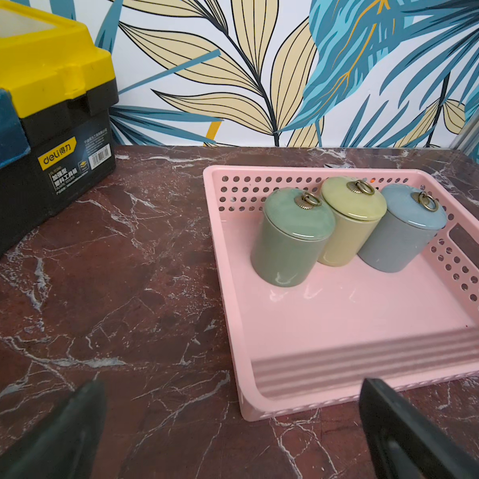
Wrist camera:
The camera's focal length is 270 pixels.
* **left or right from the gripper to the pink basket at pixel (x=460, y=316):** right
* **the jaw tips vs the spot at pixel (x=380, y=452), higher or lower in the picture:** higher
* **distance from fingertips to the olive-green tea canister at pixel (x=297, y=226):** 0.201m
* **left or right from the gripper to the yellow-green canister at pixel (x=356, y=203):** right
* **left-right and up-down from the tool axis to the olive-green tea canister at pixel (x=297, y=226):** 0.067m to the right, 0.026m down
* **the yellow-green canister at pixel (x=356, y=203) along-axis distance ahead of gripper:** 0.230m
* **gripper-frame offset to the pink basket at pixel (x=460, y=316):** 0.291m to the right, 0.149m down, 0.200m forward
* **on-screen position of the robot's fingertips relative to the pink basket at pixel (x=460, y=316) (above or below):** below
